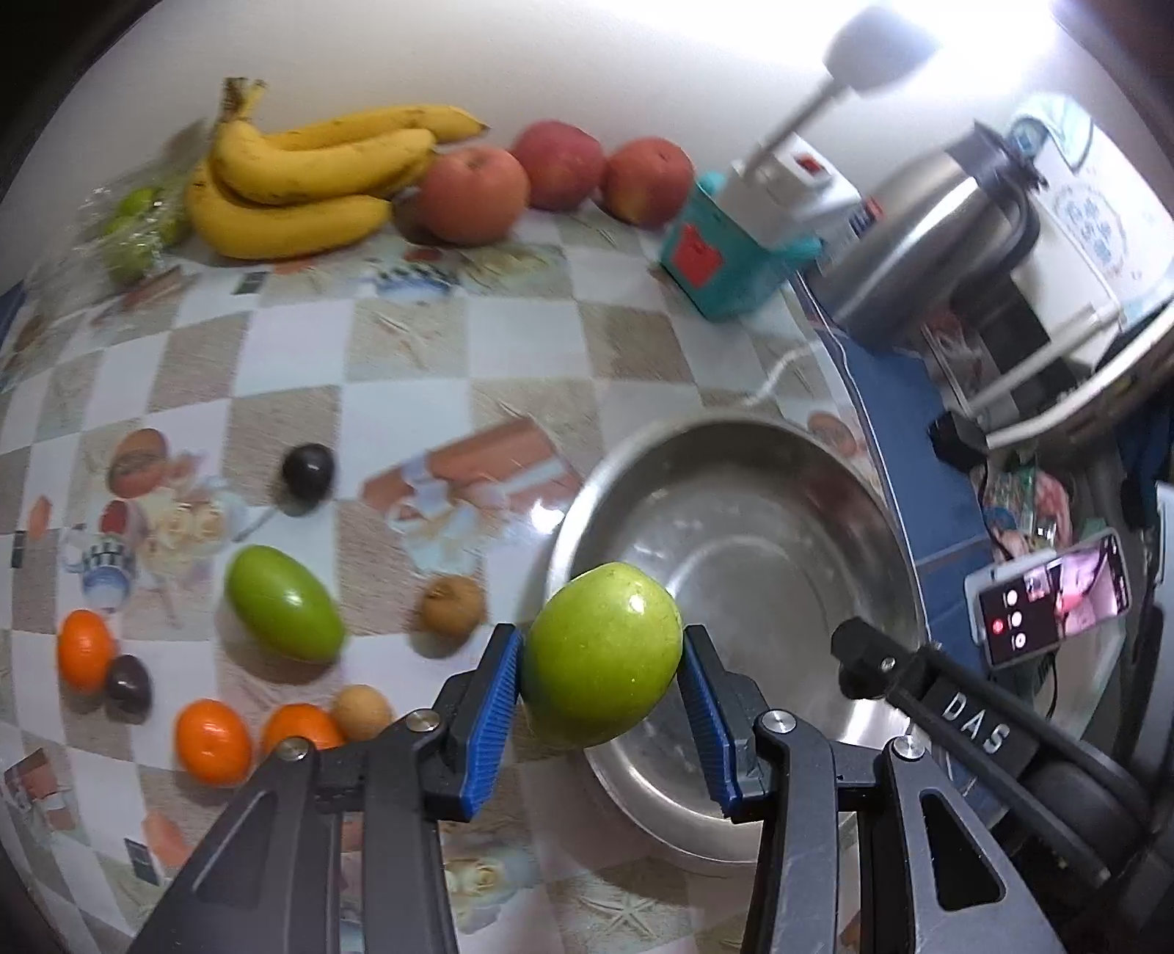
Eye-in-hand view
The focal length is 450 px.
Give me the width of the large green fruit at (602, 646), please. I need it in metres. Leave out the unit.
0.036

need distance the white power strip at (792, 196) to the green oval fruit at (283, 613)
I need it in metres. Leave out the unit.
0.299

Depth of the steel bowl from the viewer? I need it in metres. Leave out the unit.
0.248

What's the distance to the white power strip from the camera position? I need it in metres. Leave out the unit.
0.174

